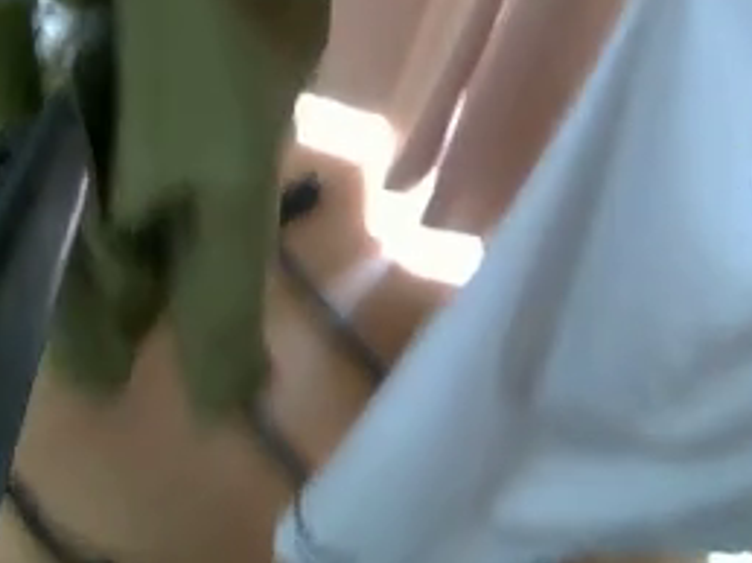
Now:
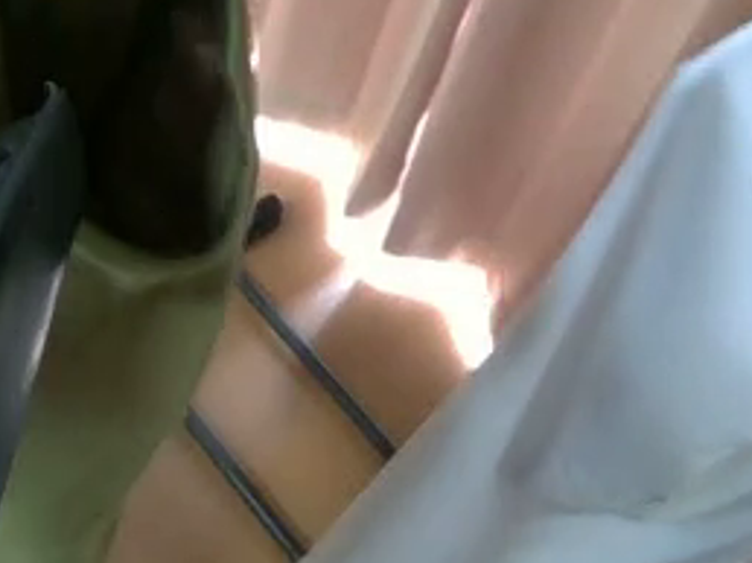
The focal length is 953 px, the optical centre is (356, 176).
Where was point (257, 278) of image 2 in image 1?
[296, 254]
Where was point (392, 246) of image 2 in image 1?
[430, 220]
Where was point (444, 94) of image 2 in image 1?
[484, 73]
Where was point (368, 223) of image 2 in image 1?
[407, 199]
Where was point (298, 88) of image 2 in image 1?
[342, 70]
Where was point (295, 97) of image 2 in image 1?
[339, 78]
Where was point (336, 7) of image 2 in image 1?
out of view
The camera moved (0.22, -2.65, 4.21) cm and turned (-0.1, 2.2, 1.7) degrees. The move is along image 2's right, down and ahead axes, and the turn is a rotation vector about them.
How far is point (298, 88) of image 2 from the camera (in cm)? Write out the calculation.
In image 1: (342, 70)
Lens distortion: small
Corrected for the turn = (342, 70) rotated by (0.1, -2.2, -1.7) degrees = (302, 69)
Shift in y = 69 - 88 = -19 px
Pixels from centre = 69 - 176 = -107 px
Depth = (focal length * move down - pixels from centre * move ahead) / shift = (953 * (-2.65) - (-107) * 4.21) / (-19) = (-2525.45 - (-450.47)) / (-19) = -2074.98 / (-19) = 109.2 cm
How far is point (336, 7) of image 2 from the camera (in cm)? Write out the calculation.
In image 1: out of view, so can't triangulate
Depth ≈ 98.3 cm
